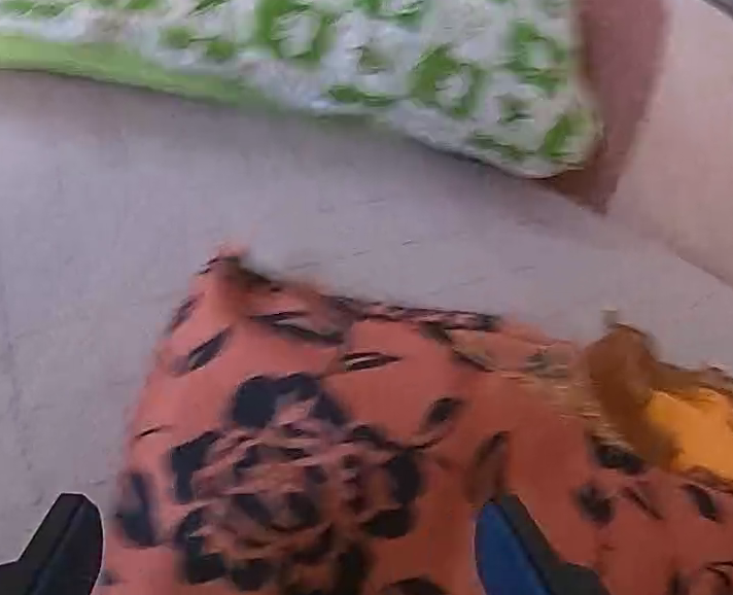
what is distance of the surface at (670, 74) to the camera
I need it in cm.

The camera is 47.2 centimetres from the surface at (670, 74).

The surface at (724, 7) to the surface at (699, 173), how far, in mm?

They're about 224 millimetres apart.

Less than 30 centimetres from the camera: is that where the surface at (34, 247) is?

yes

